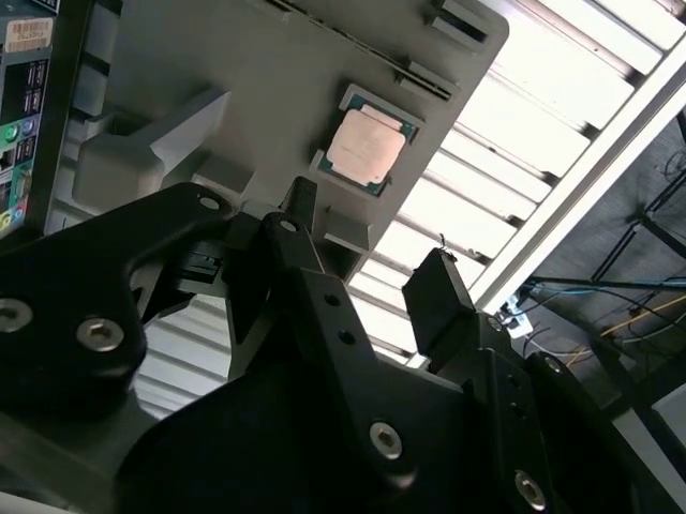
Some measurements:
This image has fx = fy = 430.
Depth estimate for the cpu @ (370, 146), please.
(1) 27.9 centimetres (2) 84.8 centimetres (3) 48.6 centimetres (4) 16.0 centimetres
1
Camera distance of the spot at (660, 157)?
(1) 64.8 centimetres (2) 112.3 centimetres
2
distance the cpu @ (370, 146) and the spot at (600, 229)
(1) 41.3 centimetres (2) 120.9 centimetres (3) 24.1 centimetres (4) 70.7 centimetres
2
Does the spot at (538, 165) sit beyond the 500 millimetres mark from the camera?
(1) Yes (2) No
2
